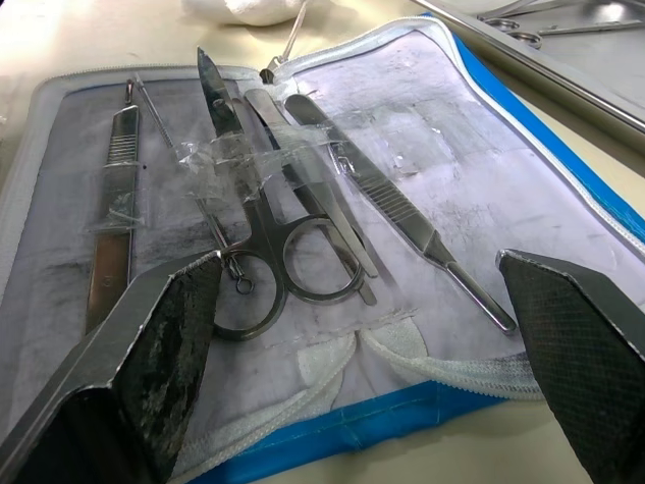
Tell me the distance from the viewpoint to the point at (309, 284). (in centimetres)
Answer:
9.9 centimetres
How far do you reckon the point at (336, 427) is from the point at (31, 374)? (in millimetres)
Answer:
62 millimetres
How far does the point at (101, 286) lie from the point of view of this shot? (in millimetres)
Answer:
94 millimetres
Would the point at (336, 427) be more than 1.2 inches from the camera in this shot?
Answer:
Yes
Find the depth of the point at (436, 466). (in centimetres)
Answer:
7.4 centimetres
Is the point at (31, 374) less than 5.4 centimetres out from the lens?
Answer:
No
